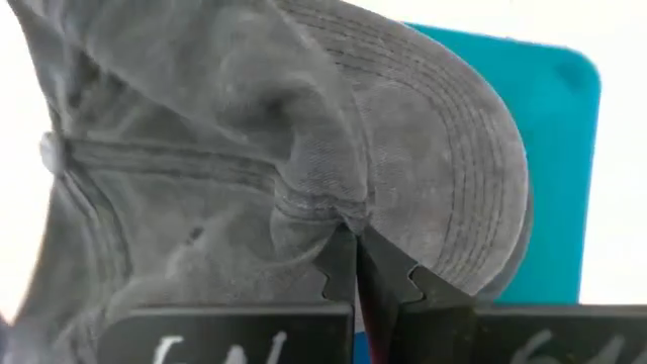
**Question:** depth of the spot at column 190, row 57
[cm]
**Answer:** About 11.7 centimetres

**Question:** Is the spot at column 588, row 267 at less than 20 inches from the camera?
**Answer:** Yes

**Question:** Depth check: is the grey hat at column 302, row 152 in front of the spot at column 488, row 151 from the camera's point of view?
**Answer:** Yes

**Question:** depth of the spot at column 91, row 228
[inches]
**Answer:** About 5.5 inches

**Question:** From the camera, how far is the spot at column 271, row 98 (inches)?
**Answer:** About 4.1 inches

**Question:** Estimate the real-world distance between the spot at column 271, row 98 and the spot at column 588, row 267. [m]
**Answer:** About 0.245 metres

